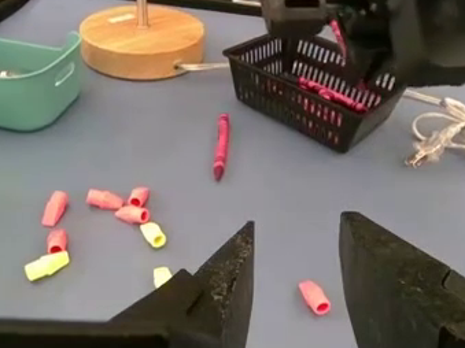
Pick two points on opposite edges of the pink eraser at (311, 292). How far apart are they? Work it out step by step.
Real size ≈ 2.3 cm
Edges: (303, 281), (325, 312)
Apparent size = √((325 - 303)² + (312 - 281)²) = 38 px
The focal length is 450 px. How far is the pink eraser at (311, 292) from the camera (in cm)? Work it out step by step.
Depth = focal length × real size / apparent size = 450 × 2.3 / 38 = 27.2 cm
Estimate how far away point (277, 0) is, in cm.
25.5
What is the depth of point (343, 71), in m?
0.458
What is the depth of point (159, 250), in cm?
29.6
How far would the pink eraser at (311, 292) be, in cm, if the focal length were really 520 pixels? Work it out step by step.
Depth = focal length × real size / apparent size = 520 × 2.3 / 38 = 31.5 cm
